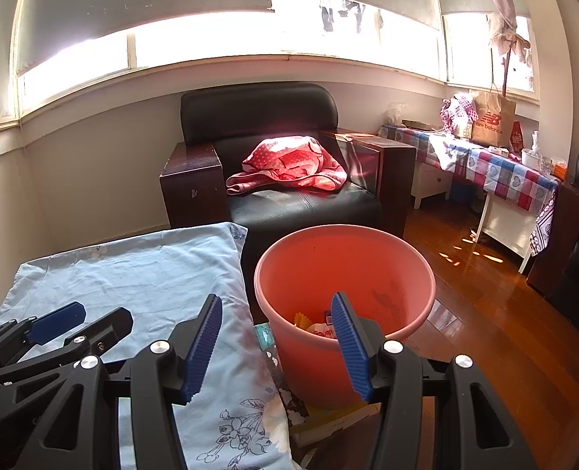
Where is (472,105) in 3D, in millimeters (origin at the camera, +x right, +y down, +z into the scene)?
(1188, -822, 1147)

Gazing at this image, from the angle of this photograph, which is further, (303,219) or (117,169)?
(117,169)

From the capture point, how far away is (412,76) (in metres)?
1.491

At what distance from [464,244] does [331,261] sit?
1.246 metres

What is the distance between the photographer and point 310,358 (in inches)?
9.27

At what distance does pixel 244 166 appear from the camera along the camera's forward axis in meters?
0.979

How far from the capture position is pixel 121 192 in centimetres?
117.7

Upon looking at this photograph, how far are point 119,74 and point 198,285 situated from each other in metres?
1.248

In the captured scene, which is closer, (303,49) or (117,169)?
(117,169)

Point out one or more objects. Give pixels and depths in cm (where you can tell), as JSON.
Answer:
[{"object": "worktop", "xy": [513, 176]}, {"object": "wooden floor", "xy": [501, 311]}, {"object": "brown paper bag", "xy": [493, 122]}, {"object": "pink bucket", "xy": [345, 286]}, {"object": "red dotted cloth", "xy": [287, 163], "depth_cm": 100.5}]

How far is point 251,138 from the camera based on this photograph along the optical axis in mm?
1116

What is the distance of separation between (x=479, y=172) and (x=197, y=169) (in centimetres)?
134.2

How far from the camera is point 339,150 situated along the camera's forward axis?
108.4 centimetres

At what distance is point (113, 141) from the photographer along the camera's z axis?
1.024 metres

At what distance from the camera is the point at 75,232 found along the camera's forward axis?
113.4 centimetres

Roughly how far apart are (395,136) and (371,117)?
8.58 inches

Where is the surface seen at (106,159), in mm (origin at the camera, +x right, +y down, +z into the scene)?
(-969, -405, 1049)

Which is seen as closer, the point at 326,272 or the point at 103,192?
the point at 326,272
